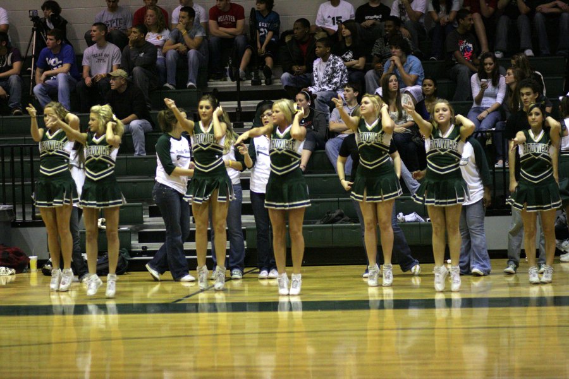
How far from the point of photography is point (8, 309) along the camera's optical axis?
10992 mm

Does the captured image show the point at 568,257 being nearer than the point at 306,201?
No

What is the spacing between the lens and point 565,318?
903 centimetres

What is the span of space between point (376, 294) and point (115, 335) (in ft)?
9.80

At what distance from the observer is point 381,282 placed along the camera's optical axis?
41.6ft

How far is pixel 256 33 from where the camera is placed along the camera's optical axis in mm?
21187

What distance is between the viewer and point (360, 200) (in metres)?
12.1

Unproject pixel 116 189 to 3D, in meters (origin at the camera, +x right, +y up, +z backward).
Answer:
(-1.32, 0.00, -12.01)

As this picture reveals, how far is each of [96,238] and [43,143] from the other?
3.60ft

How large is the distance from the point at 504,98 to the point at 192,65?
4738 millimetres

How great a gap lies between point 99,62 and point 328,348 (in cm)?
1310

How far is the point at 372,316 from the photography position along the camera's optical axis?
376 inches

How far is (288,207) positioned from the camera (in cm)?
1138

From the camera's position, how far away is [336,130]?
1706cm

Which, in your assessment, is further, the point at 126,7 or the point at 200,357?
the point at 126,7

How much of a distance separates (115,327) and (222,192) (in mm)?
2871

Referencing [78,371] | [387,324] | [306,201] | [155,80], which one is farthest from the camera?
[155,80]

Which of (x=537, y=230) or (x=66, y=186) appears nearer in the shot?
(x=66, y=186)

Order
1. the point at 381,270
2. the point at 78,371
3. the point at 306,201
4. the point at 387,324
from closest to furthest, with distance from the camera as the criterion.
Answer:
the point at 78,371
the point at 387,324
the point at 306,201
the point at 381,270

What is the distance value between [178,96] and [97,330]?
11284 millimetres

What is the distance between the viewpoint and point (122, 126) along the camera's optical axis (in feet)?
40.7

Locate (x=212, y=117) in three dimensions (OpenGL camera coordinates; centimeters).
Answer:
(-58, 58, -1216)

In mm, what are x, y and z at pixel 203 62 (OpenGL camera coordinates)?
(-1130, 1764, -21187)
